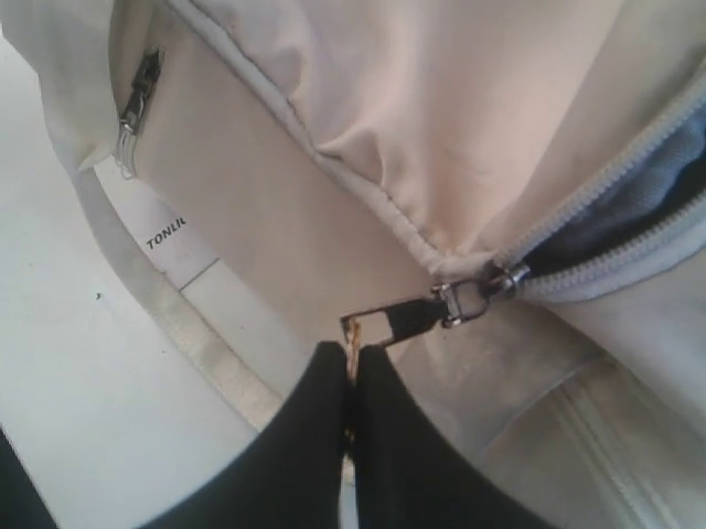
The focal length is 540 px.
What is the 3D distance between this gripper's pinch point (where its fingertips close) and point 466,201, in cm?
6.8

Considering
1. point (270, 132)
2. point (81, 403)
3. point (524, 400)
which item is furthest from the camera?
point (81, 403)

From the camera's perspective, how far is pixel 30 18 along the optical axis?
231 mm

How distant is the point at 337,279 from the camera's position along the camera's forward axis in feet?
0.76

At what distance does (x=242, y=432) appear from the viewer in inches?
10.94

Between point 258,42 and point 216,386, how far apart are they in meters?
0.18

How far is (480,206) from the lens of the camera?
156mm

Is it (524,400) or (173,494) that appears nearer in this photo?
(524,400)

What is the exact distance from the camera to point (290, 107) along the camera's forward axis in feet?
0.64

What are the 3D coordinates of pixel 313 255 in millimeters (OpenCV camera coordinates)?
(-16, 6, 236)

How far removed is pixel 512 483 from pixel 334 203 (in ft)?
0.40

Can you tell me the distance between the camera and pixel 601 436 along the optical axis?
0.16 meters

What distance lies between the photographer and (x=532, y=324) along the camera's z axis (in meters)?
0.17

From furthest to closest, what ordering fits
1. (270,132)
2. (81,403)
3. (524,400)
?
1. (81,403)
2. (270,132)
3. (524,400)

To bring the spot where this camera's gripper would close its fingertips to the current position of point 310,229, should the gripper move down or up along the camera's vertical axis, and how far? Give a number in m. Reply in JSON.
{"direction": "up", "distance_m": 0.037}

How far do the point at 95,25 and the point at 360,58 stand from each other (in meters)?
0.12

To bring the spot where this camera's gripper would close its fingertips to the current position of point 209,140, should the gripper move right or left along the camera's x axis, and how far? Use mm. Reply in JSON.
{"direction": "left", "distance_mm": 64}

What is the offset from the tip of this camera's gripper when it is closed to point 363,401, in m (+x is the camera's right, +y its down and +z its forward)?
(0.003, -0.005, -0.027)

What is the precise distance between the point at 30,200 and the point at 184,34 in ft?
0.59

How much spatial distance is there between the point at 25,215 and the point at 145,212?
8.0 cm

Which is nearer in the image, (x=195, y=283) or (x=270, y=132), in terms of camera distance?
(x=270, y=132)

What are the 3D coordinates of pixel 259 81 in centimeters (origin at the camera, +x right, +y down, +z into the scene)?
(-3.3, -5.8, 19.6)

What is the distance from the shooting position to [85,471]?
0.913ft

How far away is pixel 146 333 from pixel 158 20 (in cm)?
16.4

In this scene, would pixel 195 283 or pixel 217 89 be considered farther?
pixel 195 283

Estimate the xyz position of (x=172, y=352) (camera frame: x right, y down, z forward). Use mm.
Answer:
(-98, 60, 298)

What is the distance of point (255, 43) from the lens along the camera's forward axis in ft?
0.62
